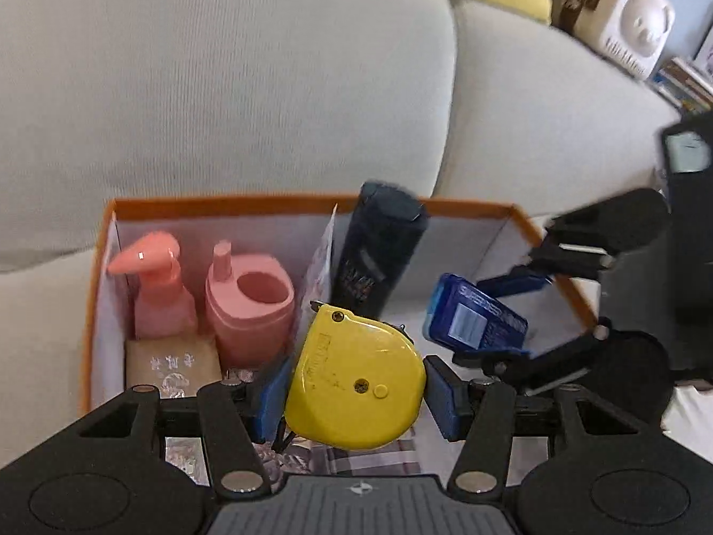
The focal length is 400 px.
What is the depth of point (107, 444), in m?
0.063
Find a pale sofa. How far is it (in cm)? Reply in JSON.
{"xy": [198, 73], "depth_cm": 30.3}
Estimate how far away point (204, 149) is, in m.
0.337
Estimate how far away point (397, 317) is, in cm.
34.5
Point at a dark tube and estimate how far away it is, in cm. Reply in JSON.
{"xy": [377, 256], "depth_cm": 22.1}
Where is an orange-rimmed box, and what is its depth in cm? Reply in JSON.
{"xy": [263, 205], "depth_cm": 23.1}
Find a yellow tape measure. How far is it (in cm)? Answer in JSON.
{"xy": [355, 384], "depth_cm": 12.5}
